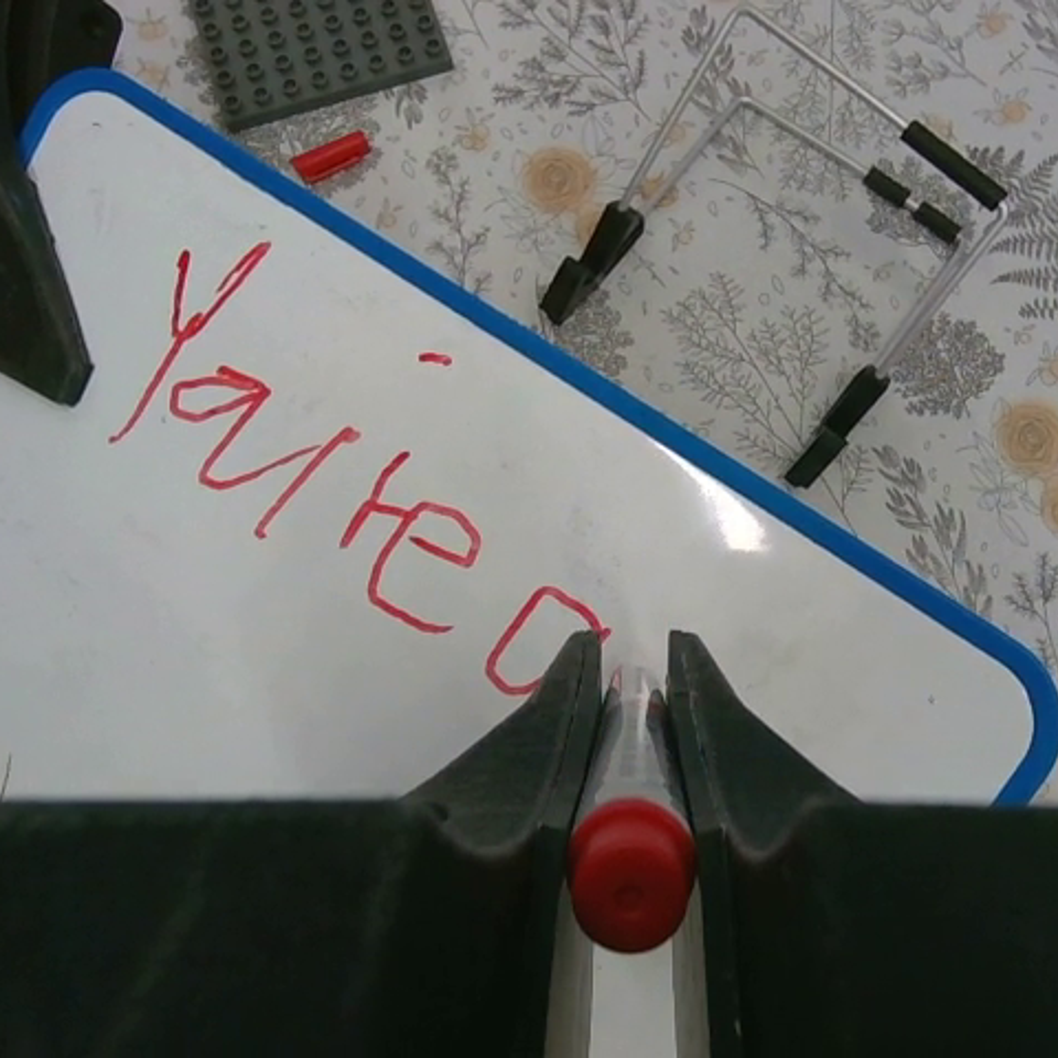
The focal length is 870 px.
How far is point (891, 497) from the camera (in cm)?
44.3
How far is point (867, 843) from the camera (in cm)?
3.4
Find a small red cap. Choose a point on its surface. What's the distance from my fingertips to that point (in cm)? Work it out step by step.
Where the fingertips would meet: pixel (638, 650), depth ~ 14.9 cm
Small red cap: pixel (633, 849), depth ~ 7.2 cm
Ahead = object depth - fingertip depth = 7.2 - 14.9 = -7.7 cm
Right of the fingertips ~ 0.0 cm
Down from the fingertips ~ 0.7 cm
Straight-line distance = sqrt(ahead**2 + right**2 + down**2) = sqrt((-7.7)**2 + 0.0**2 + 0.7**2) = 7.7 cm
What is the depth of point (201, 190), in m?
0.222
